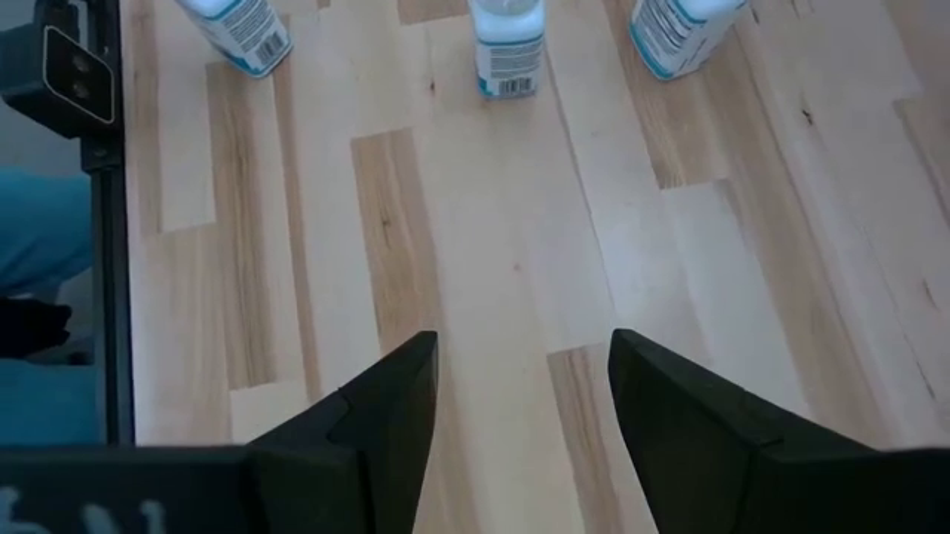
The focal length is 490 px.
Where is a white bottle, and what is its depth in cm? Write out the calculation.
Pixel: (502, 52)
Opposite edges: (477, 48), (542, 48)
Apparent size = 542 - 477 = 65 px
Actual size ~ 3.5 cm
Depth = focal length * actual size / apparent size = 490 * 3.5 / 65 = 26.4 cm
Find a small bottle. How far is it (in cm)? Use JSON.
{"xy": [242, 28], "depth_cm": 27.1}
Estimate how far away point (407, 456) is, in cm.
7.9
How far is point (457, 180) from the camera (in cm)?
29.0
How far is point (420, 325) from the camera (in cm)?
27.0
